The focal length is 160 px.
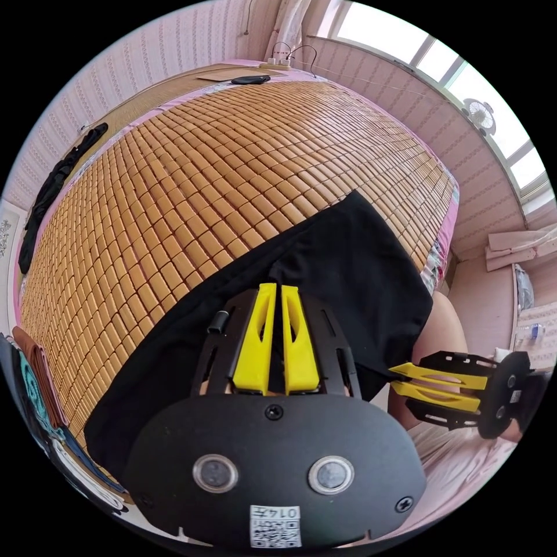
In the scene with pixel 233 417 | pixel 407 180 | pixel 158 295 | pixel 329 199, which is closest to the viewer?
pixel 233 417

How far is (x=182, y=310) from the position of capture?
17.9 centimetres

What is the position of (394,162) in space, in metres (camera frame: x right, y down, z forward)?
(0.317, -0.341, 0.317)

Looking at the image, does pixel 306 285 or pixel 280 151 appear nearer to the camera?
pixel 306 285

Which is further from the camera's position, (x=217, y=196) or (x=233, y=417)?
(x=217, y=196)

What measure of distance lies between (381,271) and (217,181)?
315 millimetres

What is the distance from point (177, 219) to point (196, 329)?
17.7cm

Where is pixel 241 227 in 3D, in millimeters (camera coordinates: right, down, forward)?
(-60, -81, 225)

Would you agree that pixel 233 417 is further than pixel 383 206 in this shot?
No

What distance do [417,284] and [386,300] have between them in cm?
8.6

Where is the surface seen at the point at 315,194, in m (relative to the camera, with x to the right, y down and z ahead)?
(0.056, -0.148, 0.247)

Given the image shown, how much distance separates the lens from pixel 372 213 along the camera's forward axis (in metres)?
0.240

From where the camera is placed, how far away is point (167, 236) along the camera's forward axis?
212 millimetres

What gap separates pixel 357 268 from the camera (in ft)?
0.737

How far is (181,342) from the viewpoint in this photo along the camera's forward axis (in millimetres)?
168

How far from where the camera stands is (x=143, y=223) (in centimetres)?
20.7

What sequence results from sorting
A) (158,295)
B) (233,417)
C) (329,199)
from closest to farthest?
(233,417)
(158,295)
(329,199)

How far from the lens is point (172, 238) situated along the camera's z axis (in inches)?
8.35

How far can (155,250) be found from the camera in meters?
0.204

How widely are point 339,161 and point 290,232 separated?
0.222 m

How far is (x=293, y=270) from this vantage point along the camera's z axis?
20.9 cm

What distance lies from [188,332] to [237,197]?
0.689 feet

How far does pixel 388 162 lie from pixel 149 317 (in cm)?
62.1
